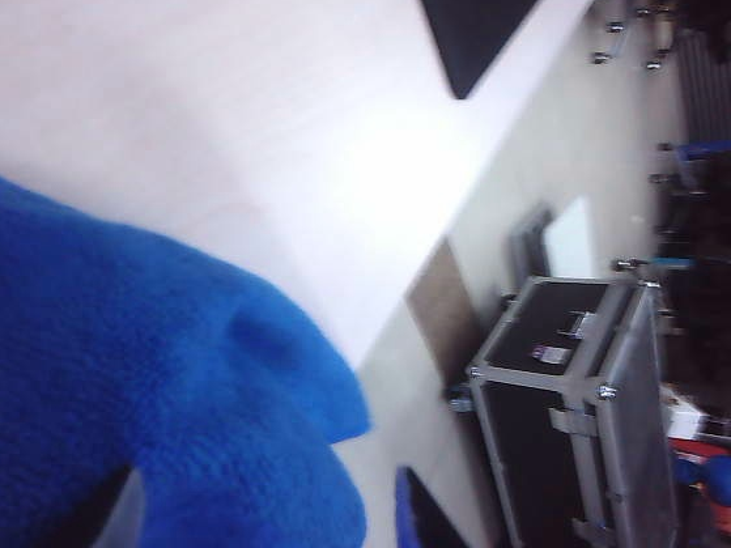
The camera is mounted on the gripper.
**how much further forward from fingertips to the rag at (90, 364)**
29 mm more.

**In which lateral direction, left or right, does the rag at (90, 364) sit relative to the gripper?**
Easy: left.

